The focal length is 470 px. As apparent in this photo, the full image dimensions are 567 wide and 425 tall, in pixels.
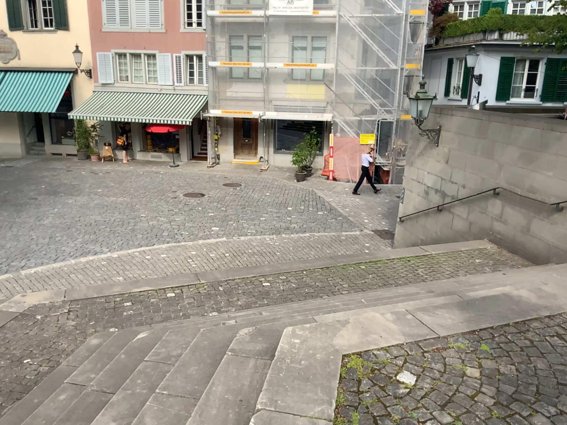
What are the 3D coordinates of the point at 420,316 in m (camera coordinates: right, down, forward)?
(0.88, 0.64, 2.90)

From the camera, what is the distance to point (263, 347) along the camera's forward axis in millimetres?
2744

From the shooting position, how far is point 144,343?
138 inches

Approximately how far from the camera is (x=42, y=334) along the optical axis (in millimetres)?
4848

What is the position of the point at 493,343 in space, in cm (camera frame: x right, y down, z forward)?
(122, 74, 265)

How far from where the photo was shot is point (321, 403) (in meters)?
2.09

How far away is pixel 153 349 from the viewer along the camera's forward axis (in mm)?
3309

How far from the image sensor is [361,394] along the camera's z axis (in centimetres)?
219

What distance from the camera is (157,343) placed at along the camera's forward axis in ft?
11.2

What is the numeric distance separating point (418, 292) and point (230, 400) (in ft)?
5.68

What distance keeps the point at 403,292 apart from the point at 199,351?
1.58 metres

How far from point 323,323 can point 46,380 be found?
2378 millimetres

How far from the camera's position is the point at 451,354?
2.54 m

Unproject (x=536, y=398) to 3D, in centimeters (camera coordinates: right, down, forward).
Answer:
(121, 88, 220)

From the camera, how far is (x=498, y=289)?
11.1 ft
